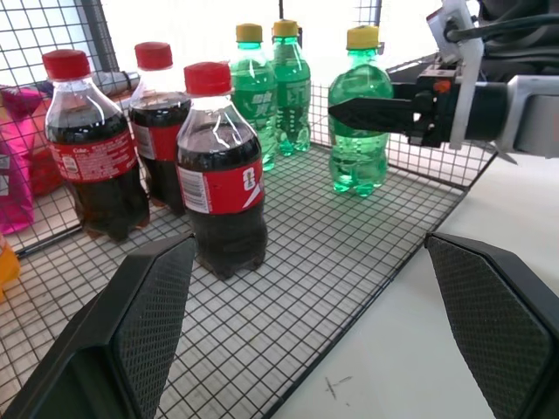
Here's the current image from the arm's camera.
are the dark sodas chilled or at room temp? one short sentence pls I can't tell the temperature of the sodas from the photo.
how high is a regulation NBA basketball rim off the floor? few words 10 feet (about 3.05 m)
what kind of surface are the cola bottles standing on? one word Mesh
For this image, is the camera closer to the surface at [257, 236] or not, when compared with the surface at [141, 319]? no
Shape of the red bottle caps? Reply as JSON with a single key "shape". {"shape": "cylinder"}
Which is nearer in depth, the bottle at [356, 154] or the surface at [299, 323]? surface at [299, 323]
